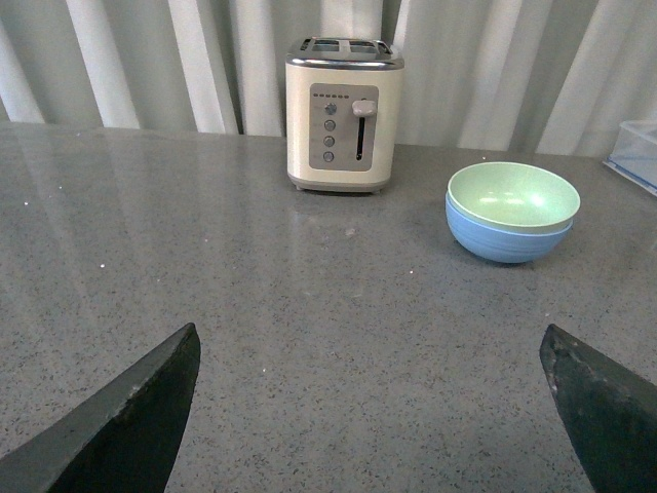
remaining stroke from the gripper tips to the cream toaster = 44.8 cm
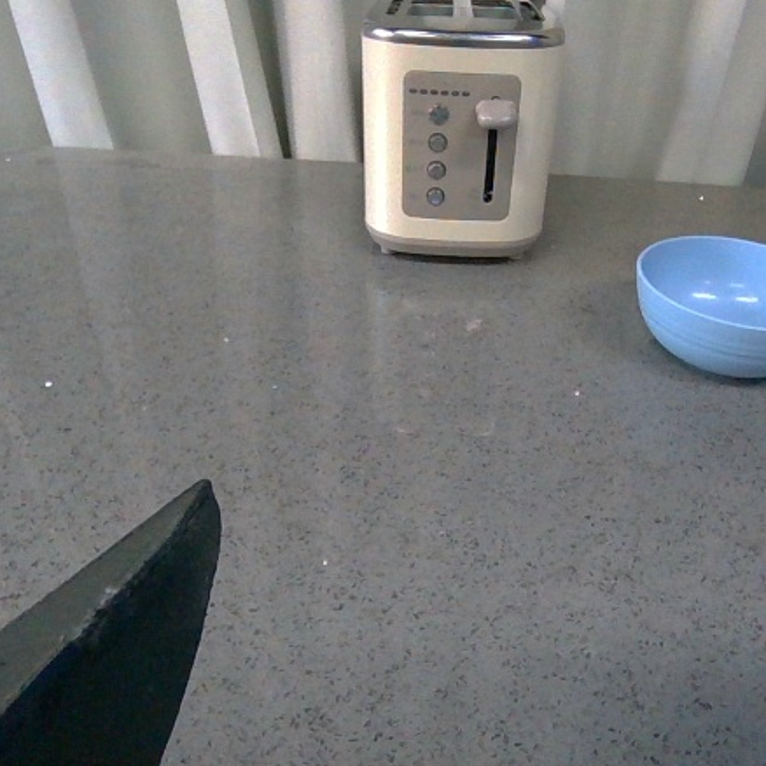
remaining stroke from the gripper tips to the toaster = 44.6 cm
